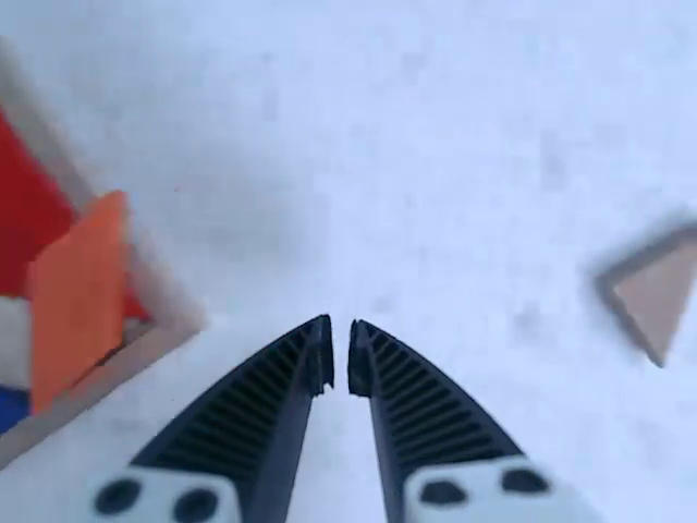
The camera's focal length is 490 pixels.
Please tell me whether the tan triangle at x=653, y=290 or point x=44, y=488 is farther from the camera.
point x=44, y=488

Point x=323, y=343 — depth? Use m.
about 0.121 meters

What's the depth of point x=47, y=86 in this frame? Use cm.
about 14.9 centimeters

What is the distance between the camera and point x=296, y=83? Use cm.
about 14.5 centimeters

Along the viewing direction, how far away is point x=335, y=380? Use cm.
about 16.8 centimeters

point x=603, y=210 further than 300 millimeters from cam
no

